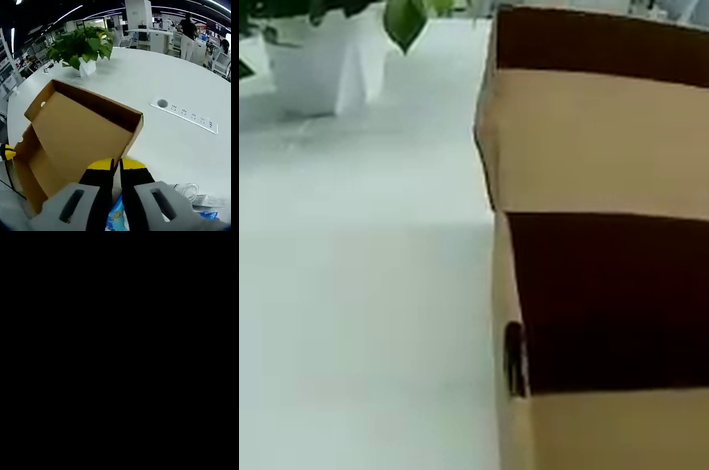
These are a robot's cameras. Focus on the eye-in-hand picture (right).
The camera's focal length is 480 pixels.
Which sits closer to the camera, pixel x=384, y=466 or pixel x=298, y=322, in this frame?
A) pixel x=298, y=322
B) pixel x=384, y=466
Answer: B
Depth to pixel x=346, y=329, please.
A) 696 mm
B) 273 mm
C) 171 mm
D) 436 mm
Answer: B
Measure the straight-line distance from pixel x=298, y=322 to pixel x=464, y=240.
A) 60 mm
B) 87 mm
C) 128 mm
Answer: C
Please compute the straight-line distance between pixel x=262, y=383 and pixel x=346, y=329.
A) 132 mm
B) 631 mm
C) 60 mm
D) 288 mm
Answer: C
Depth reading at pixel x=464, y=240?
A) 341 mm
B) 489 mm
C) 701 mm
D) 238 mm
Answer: A
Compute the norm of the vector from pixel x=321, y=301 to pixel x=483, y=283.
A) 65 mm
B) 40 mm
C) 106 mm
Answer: C
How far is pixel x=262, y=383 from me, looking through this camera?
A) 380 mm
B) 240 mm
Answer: B
